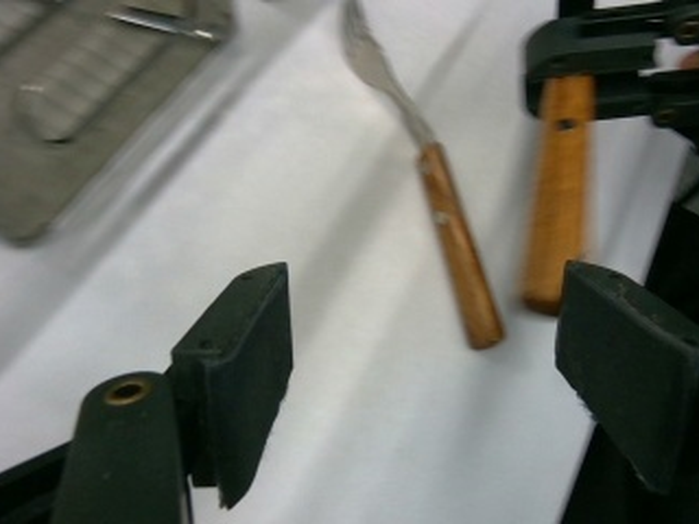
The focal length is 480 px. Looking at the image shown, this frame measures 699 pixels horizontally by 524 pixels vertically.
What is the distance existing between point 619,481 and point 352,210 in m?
0.171

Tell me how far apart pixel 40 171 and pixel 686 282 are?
1.187ft

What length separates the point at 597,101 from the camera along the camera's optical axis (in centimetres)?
16.1

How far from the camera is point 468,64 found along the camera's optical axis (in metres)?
0.260

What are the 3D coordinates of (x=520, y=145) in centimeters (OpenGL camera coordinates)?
(9.2, 6.2, -24.6)

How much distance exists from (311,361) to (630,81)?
0.160 metres

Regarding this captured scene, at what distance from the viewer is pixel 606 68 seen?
15.5 cm

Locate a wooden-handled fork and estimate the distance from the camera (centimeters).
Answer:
(455,247), 20.7 centimeters

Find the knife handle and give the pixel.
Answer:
[560,186]

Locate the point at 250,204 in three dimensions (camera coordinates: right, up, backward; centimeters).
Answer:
(-4.4, 2.6, -21.8)

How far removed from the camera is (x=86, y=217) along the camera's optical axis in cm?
20.8

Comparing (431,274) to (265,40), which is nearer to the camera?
(431,274)

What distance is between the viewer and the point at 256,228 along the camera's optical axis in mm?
215

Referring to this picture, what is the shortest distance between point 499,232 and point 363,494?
0.132 m

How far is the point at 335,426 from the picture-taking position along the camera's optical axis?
7.48 inches

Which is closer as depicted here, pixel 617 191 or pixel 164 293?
pixel 164 293

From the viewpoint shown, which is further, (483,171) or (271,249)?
(483,171)

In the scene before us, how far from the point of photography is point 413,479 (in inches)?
7.33

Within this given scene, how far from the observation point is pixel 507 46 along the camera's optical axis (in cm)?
26.8
